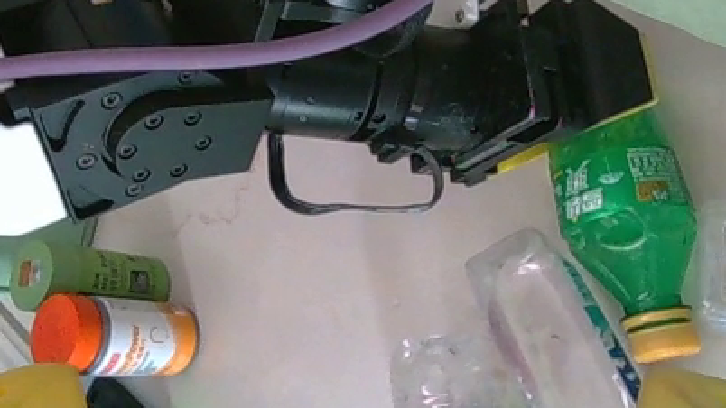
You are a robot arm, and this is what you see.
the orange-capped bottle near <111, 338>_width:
2.0 in.
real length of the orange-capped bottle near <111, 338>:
4.5 in.
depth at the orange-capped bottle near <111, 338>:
18.2 in.
